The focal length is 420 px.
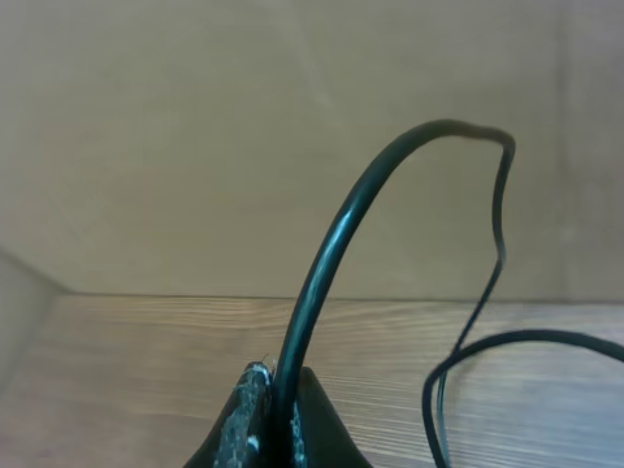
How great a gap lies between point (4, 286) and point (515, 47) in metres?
0.897

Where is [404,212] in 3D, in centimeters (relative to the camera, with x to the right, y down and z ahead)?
(7.9, -1.8, 36.4)

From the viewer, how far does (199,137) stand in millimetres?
339

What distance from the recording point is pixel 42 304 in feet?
2.693

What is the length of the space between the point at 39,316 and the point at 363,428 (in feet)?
2.333

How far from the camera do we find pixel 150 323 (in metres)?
0.669

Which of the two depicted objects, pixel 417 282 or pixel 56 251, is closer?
pixel 417 282

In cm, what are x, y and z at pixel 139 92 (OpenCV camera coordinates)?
(-13.0, -10.7, 31.0)

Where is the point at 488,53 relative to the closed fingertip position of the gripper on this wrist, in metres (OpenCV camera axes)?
(0.101, -0.133, 0.139)

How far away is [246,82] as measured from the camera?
282mm

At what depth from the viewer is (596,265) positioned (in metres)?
0.367

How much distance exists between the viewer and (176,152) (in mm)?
362

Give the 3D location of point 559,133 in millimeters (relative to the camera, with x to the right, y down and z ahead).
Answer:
(153, -62, 267)

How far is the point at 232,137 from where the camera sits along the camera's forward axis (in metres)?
0.331

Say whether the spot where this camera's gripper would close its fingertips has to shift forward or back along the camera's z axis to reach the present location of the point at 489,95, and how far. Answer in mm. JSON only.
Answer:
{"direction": "forward", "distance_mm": 161}

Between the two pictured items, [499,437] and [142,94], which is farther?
[499,437]

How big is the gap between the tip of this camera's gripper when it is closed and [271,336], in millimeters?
468

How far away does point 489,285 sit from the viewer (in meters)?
0.429

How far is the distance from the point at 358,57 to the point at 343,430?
23.1 centimetres

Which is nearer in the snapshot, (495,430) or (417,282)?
(495,430)

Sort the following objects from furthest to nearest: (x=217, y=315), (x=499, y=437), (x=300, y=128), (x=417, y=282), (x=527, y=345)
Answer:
(x=217, y=315)
(x=417, y=282)
(x=527, y=345)
(x=499, y=437)
(x=300, y=128)

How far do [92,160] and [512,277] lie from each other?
0.421 meters

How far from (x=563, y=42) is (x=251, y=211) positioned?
0.919ft

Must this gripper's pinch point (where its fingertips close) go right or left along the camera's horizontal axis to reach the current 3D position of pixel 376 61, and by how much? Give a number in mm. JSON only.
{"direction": "right", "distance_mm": 43}

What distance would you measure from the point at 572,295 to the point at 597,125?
21.3 centimetres

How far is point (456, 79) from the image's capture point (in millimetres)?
250

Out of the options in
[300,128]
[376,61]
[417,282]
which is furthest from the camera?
[417,282]
